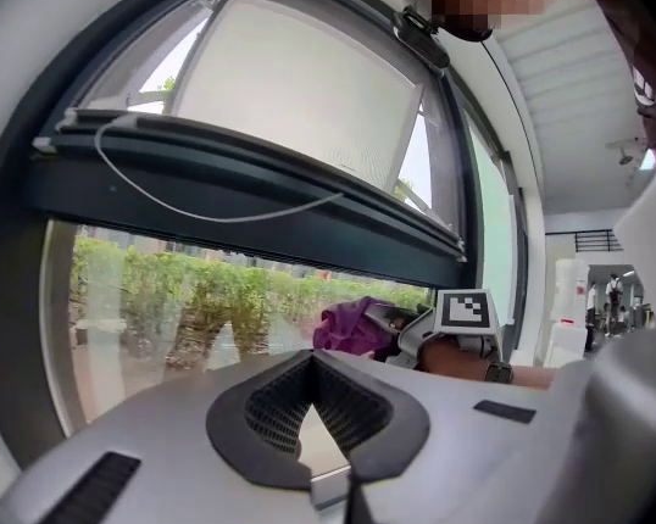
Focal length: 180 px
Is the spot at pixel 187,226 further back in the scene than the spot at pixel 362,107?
no
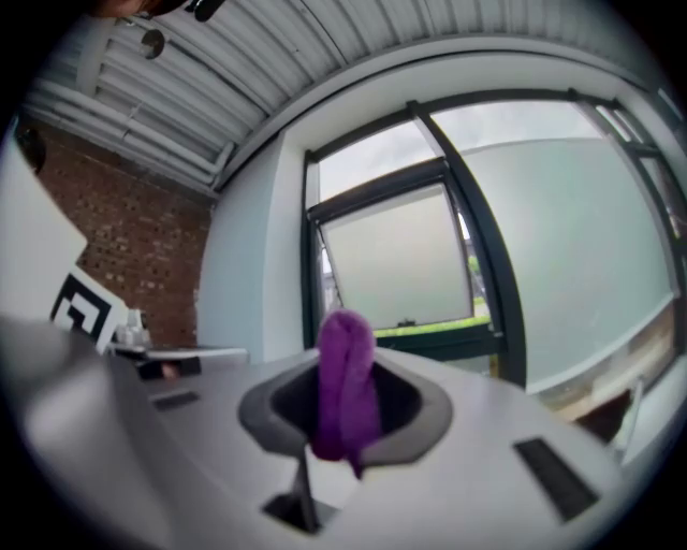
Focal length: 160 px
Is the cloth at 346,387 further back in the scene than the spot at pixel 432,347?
no
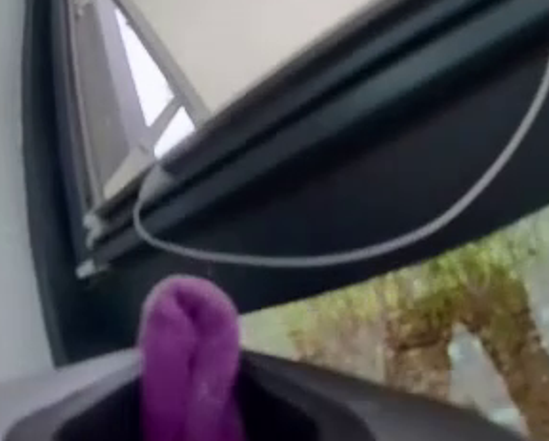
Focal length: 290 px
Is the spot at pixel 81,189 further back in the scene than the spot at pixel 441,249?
yes
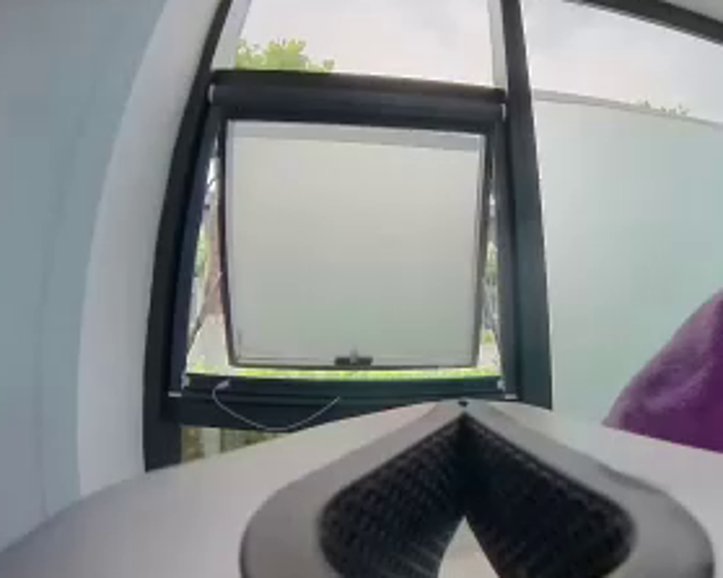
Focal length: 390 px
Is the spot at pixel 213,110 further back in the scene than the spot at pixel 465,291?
no
